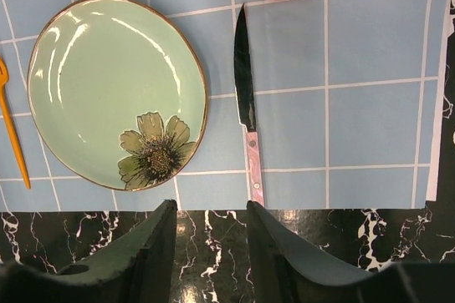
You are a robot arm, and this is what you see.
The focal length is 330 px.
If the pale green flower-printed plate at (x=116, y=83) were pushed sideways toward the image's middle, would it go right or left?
right
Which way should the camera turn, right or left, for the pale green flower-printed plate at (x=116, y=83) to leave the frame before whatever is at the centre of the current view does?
right
